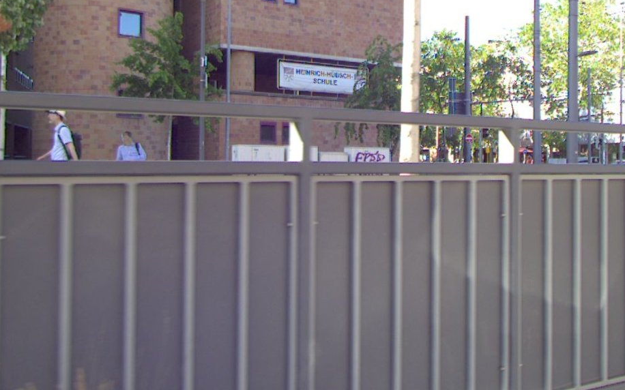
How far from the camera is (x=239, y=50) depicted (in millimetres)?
31949

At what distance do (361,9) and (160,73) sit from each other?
15.3 metres

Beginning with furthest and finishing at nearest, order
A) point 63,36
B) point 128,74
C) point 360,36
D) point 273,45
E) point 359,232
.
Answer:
1. point 360,36
2. point 273,45
3. point 63,36
4. point 128,74
5. point 359,232

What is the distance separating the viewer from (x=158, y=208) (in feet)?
40.6

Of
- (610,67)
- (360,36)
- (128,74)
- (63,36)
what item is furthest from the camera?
(610,67)

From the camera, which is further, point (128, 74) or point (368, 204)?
point (128, 74)

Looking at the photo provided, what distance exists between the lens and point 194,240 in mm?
10464

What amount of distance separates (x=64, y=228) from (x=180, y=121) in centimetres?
2497

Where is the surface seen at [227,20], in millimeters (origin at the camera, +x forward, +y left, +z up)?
(31246, 3981, 7867)

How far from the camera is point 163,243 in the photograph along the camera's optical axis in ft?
33.2

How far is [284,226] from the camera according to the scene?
12.4 m

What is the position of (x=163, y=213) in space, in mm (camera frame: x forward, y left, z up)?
(11599, 2522, -280)

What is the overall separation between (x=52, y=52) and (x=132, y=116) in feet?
13.5

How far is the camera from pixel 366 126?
35.8 metres

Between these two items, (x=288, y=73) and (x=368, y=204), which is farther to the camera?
(x=288, y=73)

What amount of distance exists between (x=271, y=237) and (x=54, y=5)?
21.9m

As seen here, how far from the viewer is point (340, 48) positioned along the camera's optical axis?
3462 centimetres

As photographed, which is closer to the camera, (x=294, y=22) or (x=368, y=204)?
(x=368, y=204)

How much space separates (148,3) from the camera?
2952cm

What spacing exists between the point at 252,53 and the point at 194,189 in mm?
20835

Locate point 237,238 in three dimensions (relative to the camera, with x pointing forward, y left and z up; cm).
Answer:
(1074, 117, -65)

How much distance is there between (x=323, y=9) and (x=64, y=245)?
26159 mm

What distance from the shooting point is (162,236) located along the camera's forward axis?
1111 cm
